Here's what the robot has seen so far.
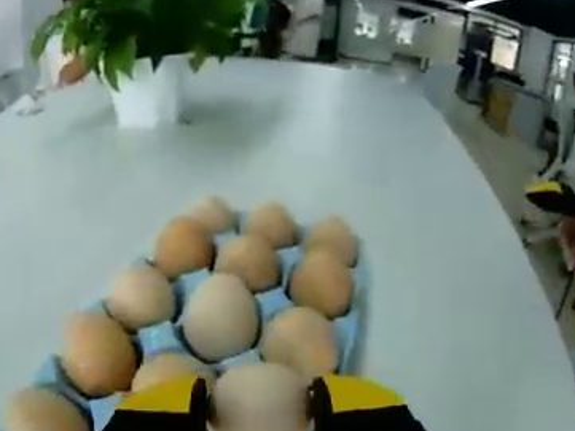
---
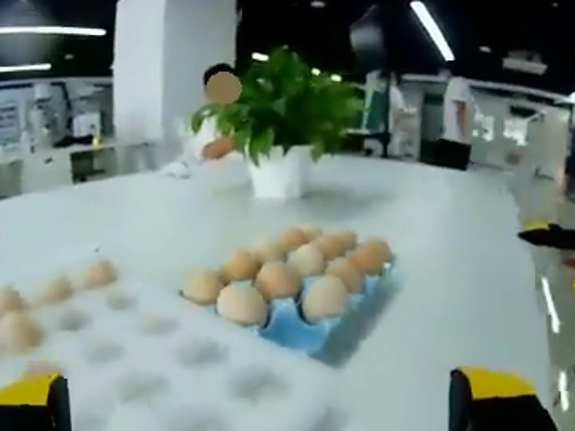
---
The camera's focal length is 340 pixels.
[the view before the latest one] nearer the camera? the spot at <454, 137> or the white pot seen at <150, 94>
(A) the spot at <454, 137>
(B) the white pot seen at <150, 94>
B
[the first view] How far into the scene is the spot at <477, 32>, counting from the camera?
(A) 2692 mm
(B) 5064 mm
B
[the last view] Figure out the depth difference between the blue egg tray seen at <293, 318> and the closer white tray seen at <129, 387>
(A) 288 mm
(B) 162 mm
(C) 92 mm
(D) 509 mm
C
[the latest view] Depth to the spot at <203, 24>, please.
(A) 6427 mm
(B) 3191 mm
B
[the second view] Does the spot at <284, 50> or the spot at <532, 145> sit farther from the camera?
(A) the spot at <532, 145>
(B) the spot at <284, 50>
A
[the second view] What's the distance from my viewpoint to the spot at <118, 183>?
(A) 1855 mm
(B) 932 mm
B
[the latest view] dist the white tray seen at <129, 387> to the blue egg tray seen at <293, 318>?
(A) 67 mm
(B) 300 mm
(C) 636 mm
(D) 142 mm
D
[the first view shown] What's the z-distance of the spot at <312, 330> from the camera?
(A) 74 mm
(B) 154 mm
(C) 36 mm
B
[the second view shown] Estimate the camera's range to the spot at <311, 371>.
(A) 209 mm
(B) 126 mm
A
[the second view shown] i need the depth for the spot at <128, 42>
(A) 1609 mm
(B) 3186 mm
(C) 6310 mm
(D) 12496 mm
B
